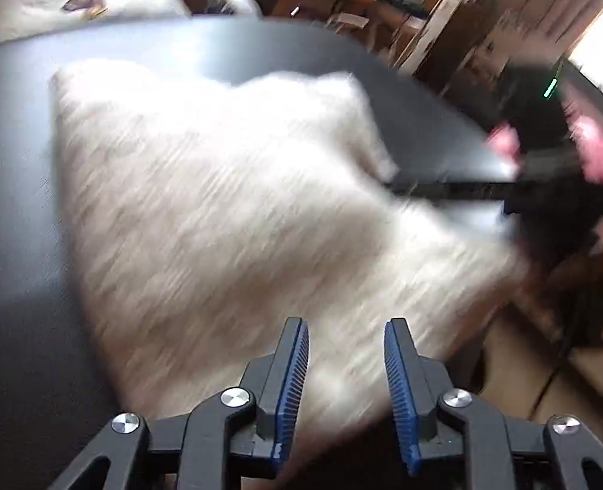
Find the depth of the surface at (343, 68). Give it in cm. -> 54.3 centimeters.
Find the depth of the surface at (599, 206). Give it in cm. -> 18.2 centimeters.
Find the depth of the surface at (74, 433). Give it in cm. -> 14.1 centimeters.
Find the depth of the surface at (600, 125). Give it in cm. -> 192.2 centimeters.
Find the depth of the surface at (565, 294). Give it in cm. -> 22.3 centimeters.
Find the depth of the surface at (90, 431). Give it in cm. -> 14.5 centimeters.
